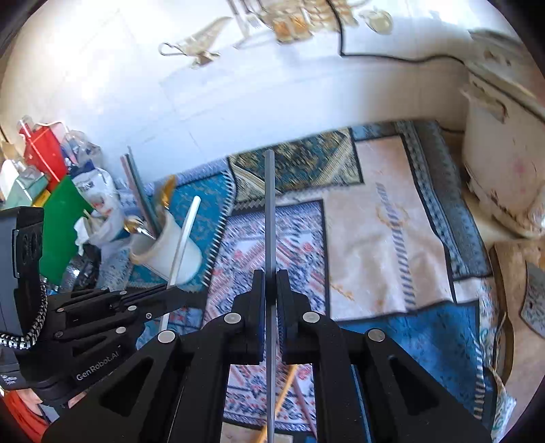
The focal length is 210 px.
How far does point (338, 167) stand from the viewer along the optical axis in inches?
13.67

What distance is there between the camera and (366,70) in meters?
0.233

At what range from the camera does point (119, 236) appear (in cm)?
40.6

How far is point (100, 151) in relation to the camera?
1.095ft

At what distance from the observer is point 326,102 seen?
29.3cm

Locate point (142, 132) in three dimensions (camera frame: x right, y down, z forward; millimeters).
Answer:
(-264, -198, 361)

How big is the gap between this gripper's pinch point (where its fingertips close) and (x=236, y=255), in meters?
0.195

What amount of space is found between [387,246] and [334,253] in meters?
0.072

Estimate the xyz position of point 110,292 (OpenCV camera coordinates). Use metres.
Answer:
(-0.134, 0.058, 0.137)

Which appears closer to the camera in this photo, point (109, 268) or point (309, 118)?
point (309, 118)

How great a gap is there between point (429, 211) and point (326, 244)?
0.562ft

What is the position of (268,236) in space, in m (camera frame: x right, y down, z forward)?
(0.001, 0.007, 0.135)

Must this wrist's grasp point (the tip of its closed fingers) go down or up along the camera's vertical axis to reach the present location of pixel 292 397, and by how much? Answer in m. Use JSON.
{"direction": "down", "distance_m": 0.148}

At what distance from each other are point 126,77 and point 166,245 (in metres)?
0.335

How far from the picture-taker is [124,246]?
15.39 inches

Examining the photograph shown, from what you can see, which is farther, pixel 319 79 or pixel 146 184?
pixel 146 184

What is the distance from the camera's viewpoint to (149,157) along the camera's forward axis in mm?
414

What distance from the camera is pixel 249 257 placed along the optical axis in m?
0.308

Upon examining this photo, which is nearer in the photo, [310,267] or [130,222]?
[310,267]

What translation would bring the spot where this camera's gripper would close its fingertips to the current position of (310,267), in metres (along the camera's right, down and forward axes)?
(0.056, 0.018, 0.134)

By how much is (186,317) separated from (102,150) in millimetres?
463

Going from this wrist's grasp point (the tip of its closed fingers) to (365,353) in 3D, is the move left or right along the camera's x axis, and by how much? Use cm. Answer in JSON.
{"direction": "right", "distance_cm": 3.4}

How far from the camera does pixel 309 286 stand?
247 millimetres

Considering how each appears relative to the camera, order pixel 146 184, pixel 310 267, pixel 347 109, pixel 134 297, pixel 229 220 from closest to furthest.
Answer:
pixel 134 297
pixel 310 267
pixel 347 109
pixel 229 220
pixel 146 184

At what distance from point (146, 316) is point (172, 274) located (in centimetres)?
4.5

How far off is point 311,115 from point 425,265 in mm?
289

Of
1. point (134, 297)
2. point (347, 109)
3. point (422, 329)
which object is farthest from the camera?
point (347, 109)
